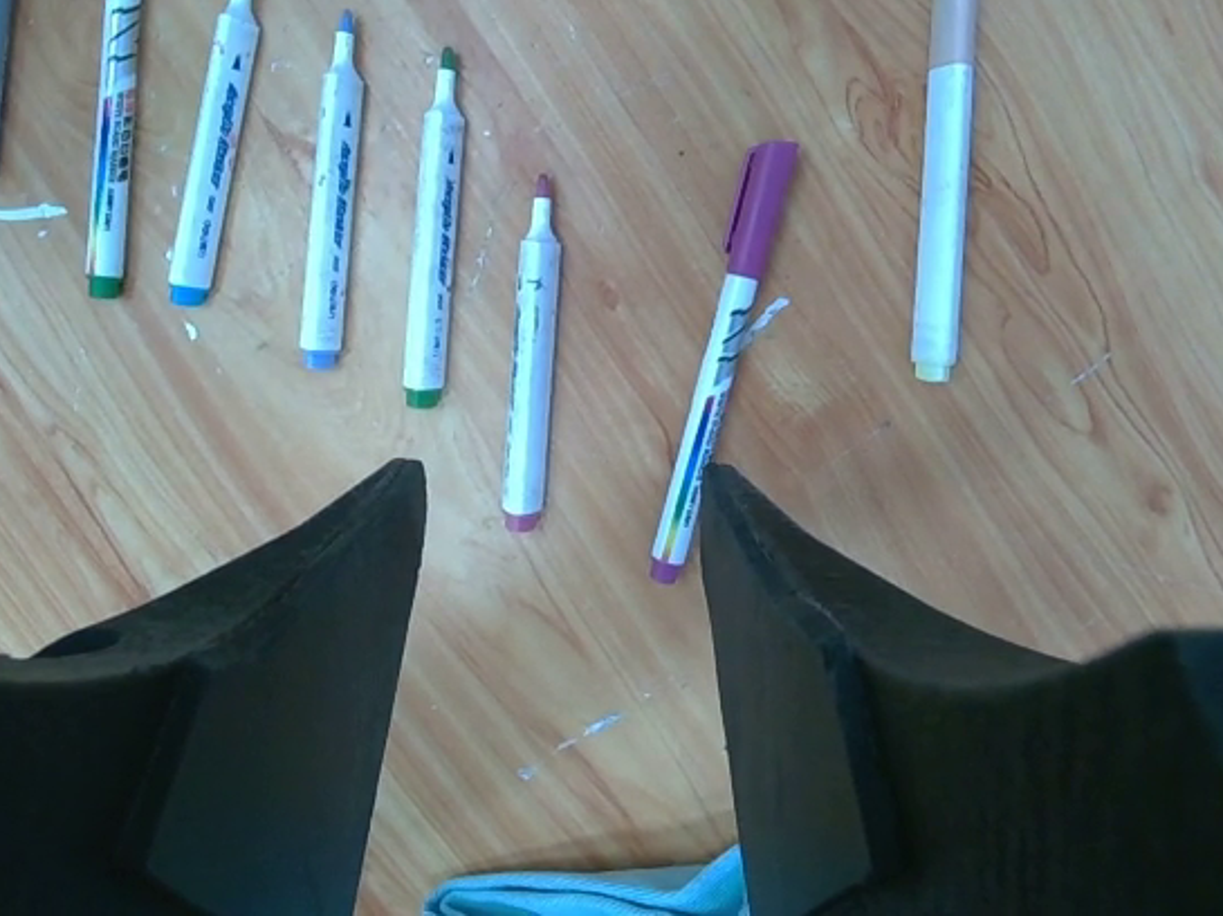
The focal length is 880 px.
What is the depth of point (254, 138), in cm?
28.3
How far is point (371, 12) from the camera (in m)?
0.28
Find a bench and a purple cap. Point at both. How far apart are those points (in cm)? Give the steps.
Bench: pixel (1143, 515), depth ≈ 27.1 cm
Purple cap: pixel (766, 205), depth ≈ 26.1 cm
Gap in the image plane ≈ 15.3 cm
Depth gap = 27.1 - 26.1 = 1.0 cm
Distance = √(gap in the image plane² + depth gap²) = √(15.3² + 1.0²) = 15.3 cm
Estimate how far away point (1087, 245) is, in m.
0.26
